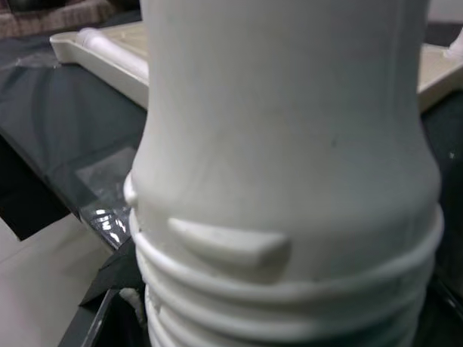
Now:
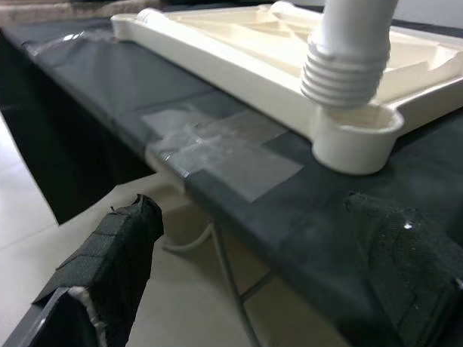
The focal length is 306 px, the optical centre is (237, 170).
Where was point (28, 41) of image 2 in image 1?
out of view
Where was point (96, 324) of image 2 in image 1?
on the gripper
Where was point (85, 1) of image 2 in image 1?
[28, 10]
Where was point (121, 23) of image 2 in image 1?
[61, 46]
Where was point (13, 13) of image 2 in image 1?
out of view
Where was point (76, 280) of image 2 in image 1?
on the gripper
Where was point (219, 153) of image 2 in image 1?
hidden
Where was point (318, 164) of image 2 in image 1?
hidden
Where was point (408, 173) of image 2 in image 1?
hidden
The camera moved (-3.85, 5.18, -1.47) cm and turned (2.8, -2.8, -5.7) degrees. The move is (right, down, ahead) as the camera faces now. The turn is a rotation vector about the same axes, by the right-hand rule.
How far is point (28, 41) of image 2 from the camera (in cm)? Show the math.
Match in image 1: out of view, so can't triangulate
Depth ~ 51.7 cm
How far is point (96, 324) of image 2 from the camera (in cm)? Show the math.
Match in image 1: it moves with the camera, so can't triangulate
Depth ~ 6.5 cm
